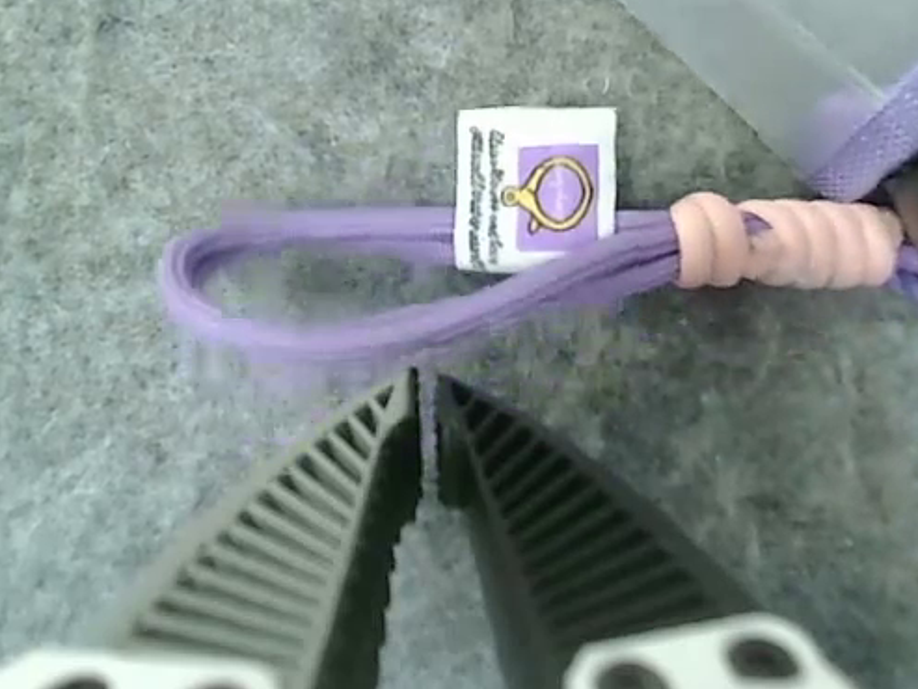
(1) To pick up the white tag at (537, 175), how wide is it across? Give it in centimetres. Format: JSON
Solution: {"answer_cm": 2.9}
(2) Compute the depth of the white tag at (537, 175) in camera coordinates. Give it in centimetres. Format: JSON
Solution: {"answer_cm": 15.4}
